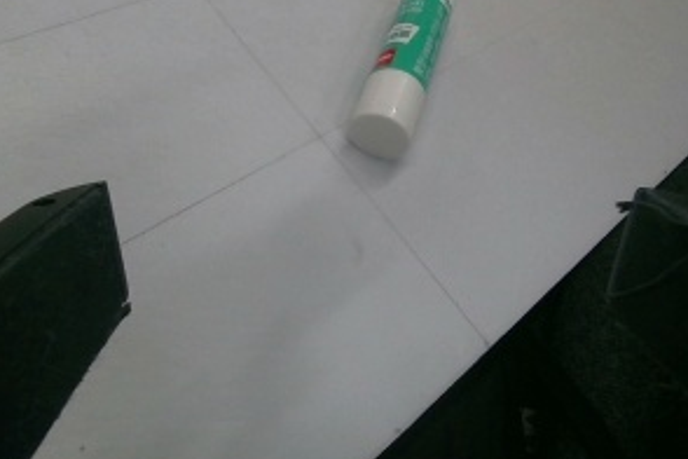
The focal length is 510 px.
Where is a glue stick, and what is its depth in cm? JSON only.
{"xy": [391, 99], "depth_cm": 19.7}
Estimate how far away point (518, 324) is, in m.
0.204
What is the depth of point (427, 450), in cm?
20.8
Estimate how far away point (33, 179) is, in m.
0.171
